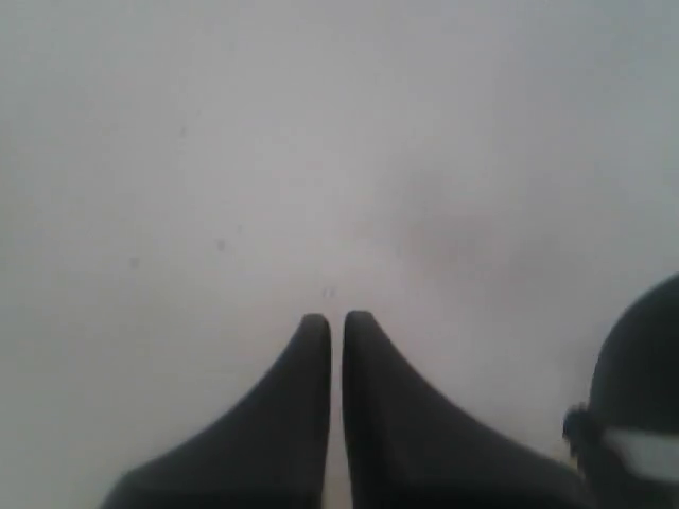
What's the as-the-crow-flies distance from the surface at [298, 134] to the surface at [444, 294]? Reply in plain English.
Close to 259 millimeters.
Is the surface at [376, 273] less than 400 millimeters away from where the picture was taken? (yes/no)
no
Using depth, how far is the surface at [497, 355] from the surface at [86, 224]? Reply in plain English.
~507 millimeters
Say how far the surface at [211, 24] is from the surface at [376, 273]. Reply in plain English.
About 329 millimeters.
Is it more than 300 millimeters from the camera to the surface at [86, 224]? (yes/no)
yes
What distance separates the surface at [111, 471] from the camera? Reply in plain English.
Roughly 605 millimeters.
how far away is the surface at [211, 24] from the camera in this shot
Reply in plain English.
I'd say 560 millimeters.
